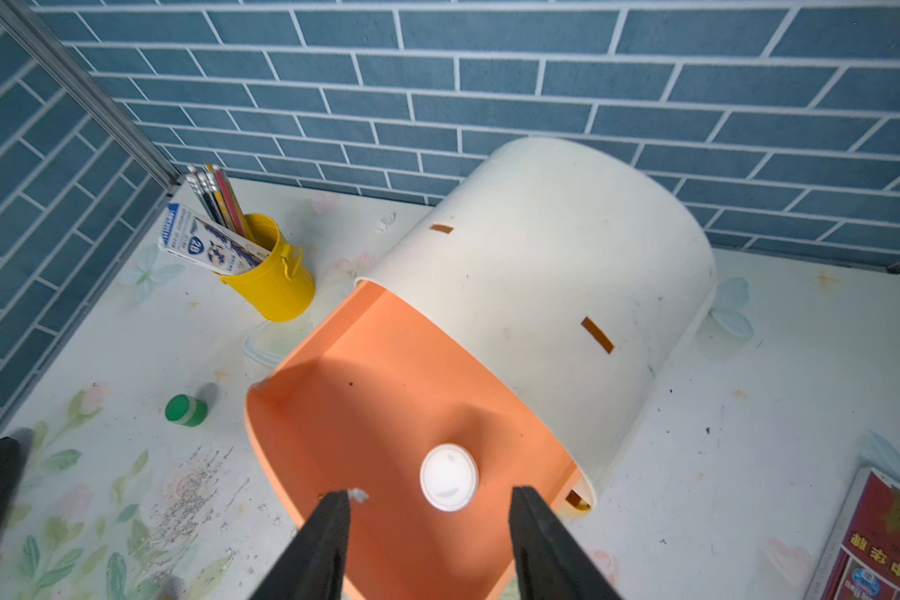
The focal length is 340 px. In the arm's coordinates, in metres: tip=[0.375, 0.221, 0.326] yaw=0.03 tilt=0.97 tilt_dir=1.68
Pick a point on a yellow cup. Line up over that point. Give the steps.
Yellow cup: pixel (276, 285)
Spot straight below the gripper: (446, 506)
Gap right in the image ≈ -0.221 m
Gap up in the image ≈ 0.233 m
Image right, in the arm's axes = (cos(yaw), sin(yaw)) = (cos(0.03), sin(0.03)) = (1.000, 0.030)
Image up, in the arm's axes = (-sin(yaw), cos(yaw)) = (-0.030, 1.000)
Move = gap right × image right + gap up × image up = -0.221 × (1.000, 0.030) + 0.233 × (-0.030, 1.000) = (-0.228, 0.226) m
Goal = tip + move = (0.375, 0.221) + (-0.228, 0.226) = (0.147, 0.447) m
Distance to move = √((-0.228)² + 0.226²) = 0.321 m
Lined up already (within 0.02 m)? 0.321 ≥ 0.02, so no
